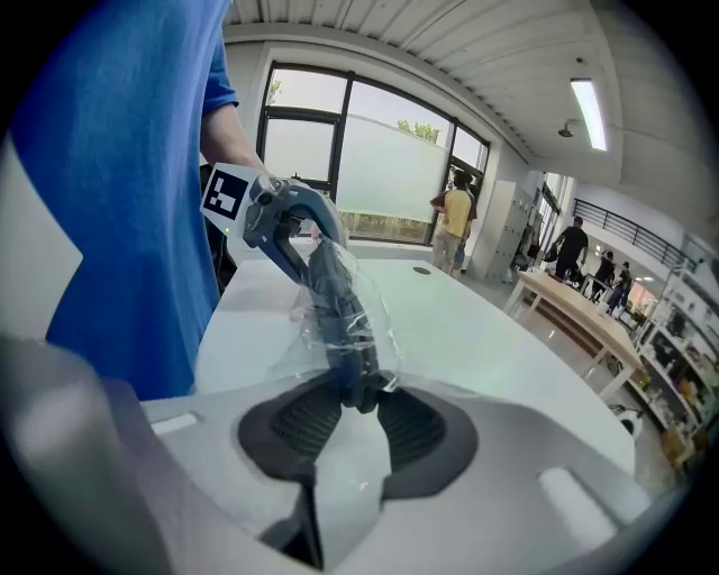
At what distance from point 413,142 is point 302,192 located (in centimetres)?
277.9

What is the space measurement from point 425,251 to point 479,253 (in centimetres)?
118.9

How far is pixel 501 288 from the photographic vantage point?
2740mm

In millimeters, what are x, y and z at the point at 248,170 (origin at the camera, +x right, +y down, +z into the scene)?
(-134, -141, 156)

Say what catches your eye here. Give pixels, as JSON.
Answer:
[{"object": "clear plastic bag", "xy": [375, 328]}]

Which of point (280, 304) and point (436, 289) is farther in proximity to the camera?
point (436, 289)

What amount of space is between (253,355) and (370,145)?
8.471ft

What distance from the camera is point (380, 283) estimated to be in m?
0.396

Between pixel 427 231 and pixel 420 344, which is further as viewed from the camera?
pixel 427 231

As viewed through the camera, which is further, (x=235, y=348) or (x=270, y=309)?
(x=270, y=309)

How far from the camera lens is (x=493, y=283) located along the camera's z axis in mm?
2897

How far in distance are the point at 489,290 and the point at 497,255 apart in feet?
2.156

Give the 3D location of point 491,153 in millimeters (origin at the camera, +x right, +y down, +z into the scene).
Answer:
(2420, -2487, 2150)

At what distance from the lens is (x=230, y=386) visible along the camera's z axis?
136 millimetres

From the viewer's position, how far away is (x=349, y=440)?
11.8 centimetres

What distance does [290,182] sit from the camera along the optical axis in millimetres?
190

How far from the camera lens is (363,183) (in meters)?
2.096

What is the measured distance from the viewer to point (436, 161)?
2.171m
